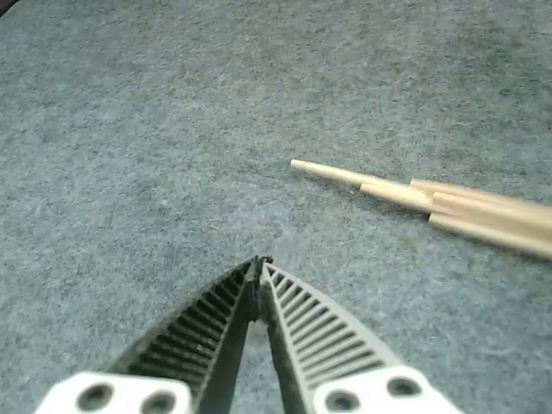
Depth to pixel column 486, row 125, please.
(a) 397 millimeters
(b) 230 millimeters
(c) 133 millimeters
(b) 230 millimeters
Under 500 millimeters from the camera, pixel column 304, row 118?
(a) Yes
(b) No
(a) Yes
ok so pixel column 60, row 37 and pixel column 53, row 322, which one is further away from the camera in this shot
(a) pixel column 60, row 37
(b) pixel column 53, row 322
(a) pixel column 60, row 37
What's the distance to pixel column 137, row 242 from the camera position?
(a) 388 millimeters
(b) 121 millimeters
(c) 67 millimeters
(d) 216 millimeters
(d) 216 millimeters
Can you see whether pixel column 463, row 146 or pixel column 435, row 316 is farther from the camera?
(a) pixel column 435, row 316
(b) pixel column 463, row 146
(b) pixel column 463, row 146
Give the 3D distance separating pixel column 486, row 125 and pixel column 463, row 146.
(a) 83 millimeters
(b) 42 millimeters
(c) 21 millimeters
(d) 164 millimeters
(c) 21 millimeters
